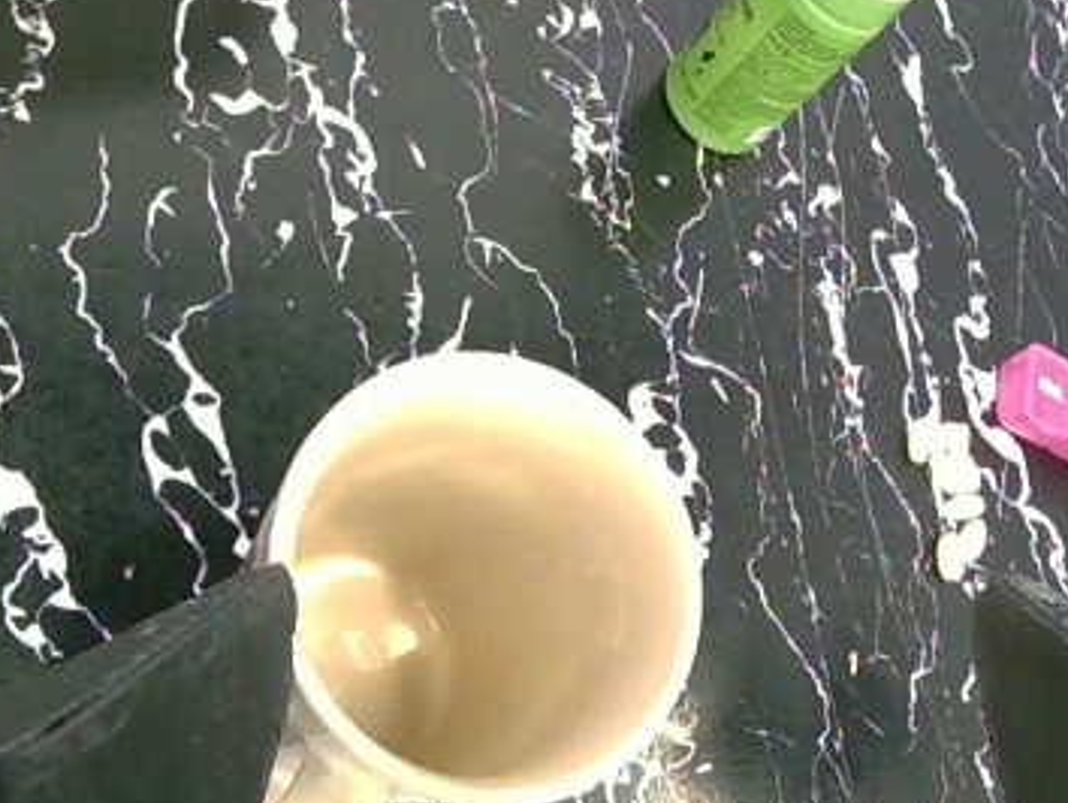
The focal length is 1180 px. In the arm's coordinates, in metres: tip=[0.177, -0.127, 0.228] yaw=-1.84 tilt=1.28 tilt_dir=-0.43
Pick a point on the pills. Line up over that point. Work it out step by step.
Pills: pixel (951, 505)
Where the gripper would land: (271, 766)
Error right in the image: about 0.258 m
Error up in the image: about 0.119 m
Image right, in the arm's axes = (cos(yaw), sin(yaw)) = (cos(-1.84), sin(-1.84)) = (-0.266, -0.964)
Image up, in the arm's axes = (-sin(yaw), cos(yaw)) = (0.964, -0.266)
Move = error right * image right + error up * image up = 0.258 * (-0.266, -0.964) + 0.119 * (0.964, -0.266) = (0.046, -0.280) m
New position = tip + move = (0.177, -0.127) + (0.046, -0.280) = (0.223, -0.407) m
Length of the move = sqrt(0.046^2 + (-0.280)^2) = 0.284 m
Lined up to begin with (within 0.02 m)? 0.284 >= 0.02, so no
